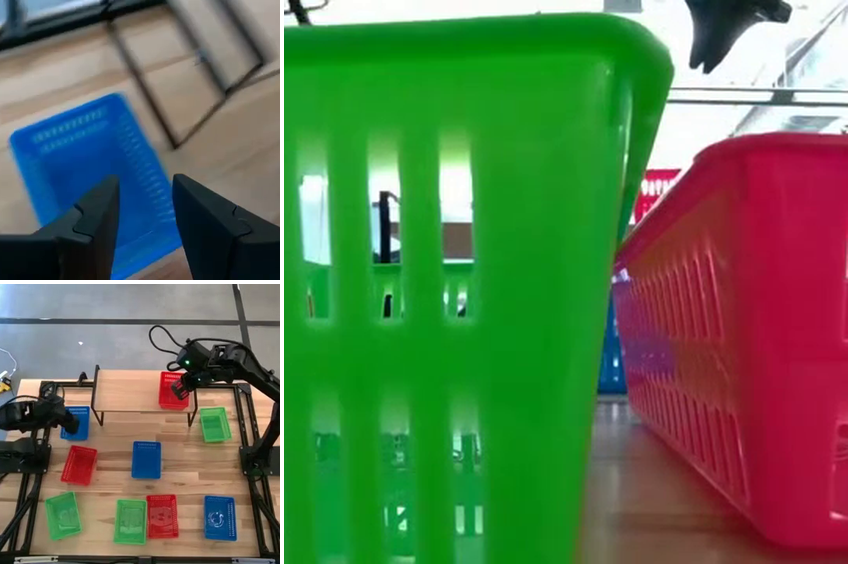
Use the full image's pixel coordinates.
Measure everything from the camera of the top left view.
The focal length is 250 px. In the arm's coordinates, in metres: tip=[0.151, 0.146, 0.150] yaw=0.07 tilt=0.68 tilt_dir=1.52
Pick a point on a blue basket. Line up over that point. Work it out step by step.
Blue basket: at (87, 168)
Spot straight below the gripper: (122, 211)
Error right in the picture ≈ -0.039 m
Error up in the picture ≈ 0.046 m
Picture right, in the arm's axes = (cos(yaw), sin(yaw)) = (cos(0.07), sin(0.07)) = (0.998, 0.070)
Picture up, in the arm's axes = (-sin(yaw), cos(yaw)) = (-0.070, 0.998)
Move = error right × picture right + error up × picture up = -0.039 × (0.998, 0.070) + 0.046 × (-0.070, 0.998) = (-0.042, 0.043) m
Goal = tip + move = (0.151, 0.146) + (-0.042, 0.043) = (0.109, 0.189) m
Distance to move = √((-0.042)² + 0.043²) = 0.060 m
Lined up to begin with (within 0.02 m)? 0.060 ≥ 0.02, so no
